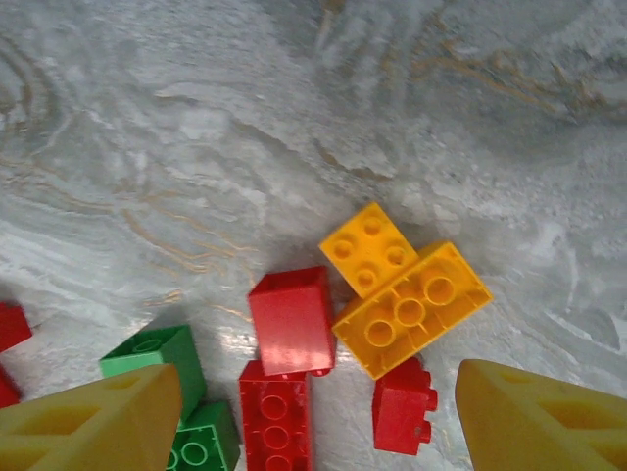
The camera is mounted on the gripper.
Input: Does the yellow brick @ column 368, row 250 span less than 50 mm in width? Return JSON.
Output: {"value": true}
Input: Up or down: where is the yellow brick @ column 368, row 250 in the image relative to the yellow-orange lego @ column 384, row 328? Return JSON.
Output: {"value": "up"}
